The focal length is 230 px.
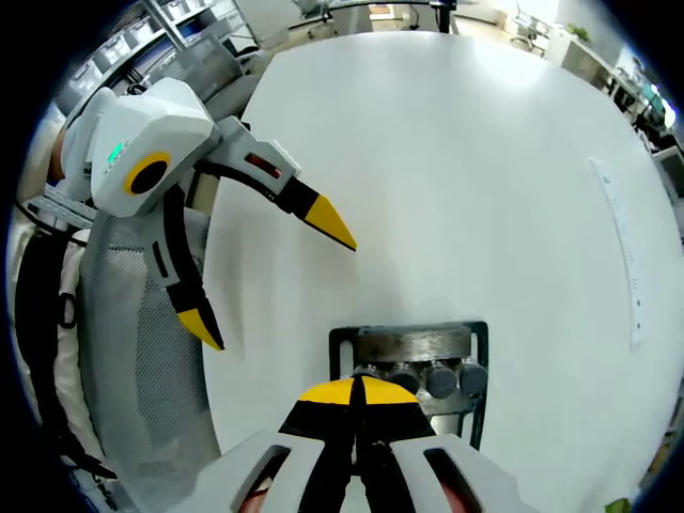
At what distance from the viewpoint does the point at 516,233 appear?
0.622 ft

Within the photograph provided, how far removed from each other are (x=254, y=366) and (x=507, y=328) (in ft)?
0.83

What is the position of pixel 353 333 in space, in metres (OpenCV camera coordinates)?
(-0.001, 0.053, 0.192)

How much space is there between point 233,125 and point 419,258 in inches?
7.29

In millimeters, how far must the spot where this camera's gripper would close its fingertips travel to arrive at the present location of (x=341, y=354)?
70

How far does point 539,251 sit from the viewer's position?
18.2 cm

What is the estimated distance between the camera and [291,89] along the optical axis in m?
0.29

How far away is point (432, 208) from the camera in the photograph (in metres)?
0.21

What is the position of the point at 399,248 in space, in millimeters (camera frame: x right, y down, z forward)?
(41, -22, 206)

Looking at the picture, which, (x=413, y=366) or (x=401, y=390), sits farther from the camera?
(x=413, y=366)

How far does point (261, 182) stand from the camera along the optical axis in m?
0.13

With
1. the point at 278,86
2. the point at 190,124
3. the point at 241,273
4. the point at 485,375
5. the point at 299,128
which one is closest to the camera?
the point at 190,124

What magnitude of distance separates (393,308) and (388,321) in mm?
12

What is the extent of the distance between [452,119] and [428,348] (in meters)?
0.28

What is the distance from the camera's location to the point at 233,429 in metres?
0.19

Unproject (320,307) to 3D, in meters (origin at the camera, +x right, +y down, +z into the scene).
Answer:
(-0.032, 0.032, 0.206)

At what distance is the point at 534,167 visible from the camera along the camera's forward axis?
199mm

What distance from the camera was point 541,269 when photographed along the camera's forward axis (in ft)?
0.58

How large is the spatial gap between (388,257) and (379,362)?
9.7cm

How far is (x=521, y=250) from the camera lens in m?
0.19

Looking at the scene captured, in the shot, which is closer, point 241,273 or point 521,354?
point 521,354

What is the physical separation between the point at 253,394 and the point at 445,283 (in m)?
0.22

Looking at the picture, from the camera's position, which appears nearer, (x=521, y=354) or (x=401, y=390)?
(x=401, y=390)

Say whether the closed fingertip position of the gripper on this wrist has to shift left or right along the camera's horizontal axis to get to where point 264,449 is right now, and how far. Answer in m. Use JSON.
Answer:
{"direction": "left", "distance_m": 0.030}

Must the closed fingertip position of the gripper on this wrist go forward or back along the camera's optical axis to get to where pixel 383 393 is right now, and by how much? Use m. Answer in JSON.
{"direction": "back", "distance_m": 0.036}

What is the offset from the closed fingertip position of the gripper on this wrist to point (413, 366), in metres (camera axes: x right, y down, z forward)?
(0.036, 0.002, 0.016)

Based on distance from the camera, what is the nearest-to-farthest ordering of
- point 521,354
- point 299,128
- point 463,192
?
point 521,354, point 463,192, point 299,128
